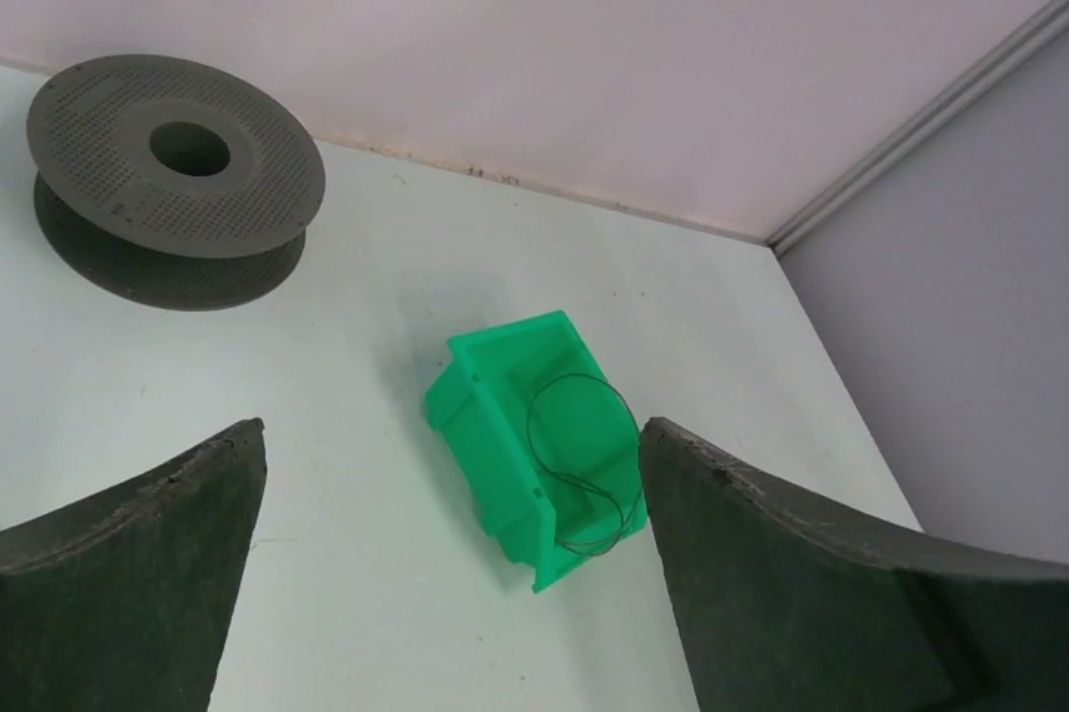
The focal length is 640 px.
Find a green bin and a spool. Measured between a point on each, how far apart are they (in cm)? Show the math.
Green bin: pixel (487, 433), depth ≈ 45.0 cm
Spool: pixel (180, 177), depth ≈ 44.0 cm
Gap in the image plane ≈ 27.8 cm
Depth gap = 45.0 − 44.0 = 1.0 cm
Distance = √(gap in the image plane² + depth gap²) = √(27.8² + 1.0²) = 27.8 cm
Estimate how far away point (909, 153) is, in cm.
81.8
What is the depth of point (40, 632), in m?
0.069
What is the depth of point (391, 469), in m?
0.466
